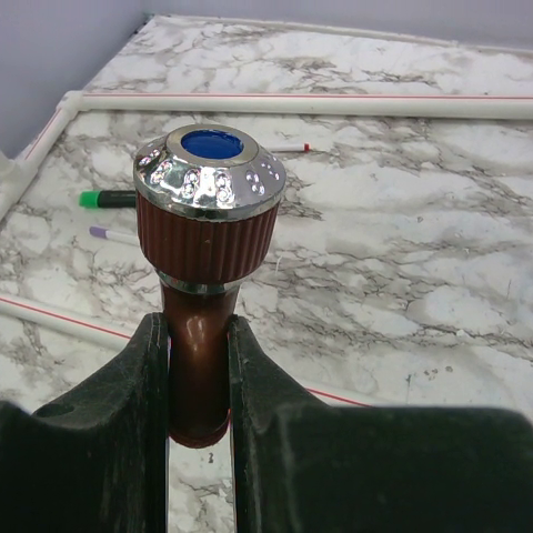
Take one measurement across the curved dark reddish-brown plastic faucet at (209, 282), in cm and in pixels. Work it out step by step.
Actual size ≈ 9.1 cm
Endpoints: (209, 124), (209, 444)
Apparent size = 444 − 124 = 320 px
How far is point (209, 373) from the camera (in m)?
0.125
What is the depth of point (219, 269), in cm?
10.8
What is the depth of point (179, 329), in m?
0.127
